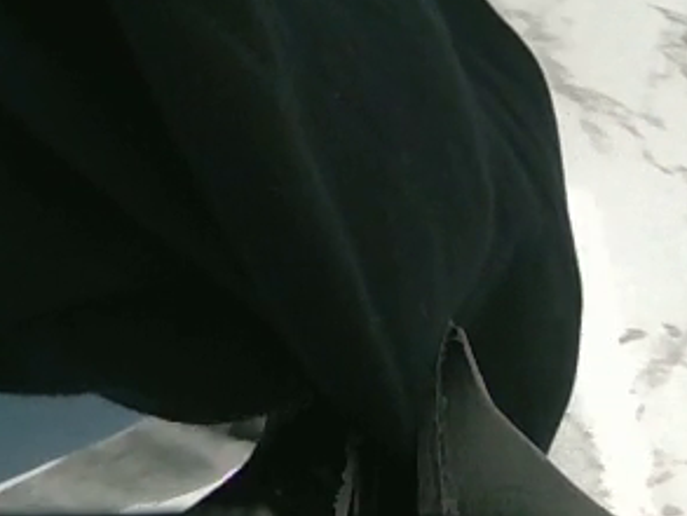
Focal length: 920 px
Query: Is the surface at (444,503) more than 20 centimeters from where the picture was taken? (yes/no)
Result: no
